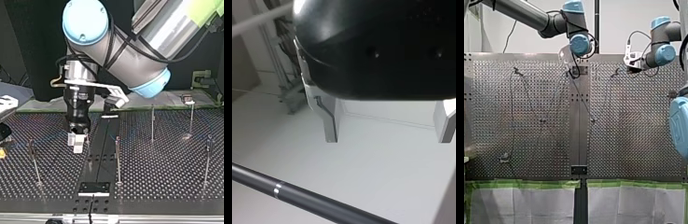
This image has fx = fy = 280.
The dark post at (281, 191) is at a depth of 1.6 ft.
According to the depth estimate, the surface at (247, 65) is 8.9 ft from the camera.
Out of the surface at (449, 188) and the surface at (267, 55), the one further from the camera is the surface at (267, 55).
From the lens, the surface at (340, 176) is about 4.9 ft away.
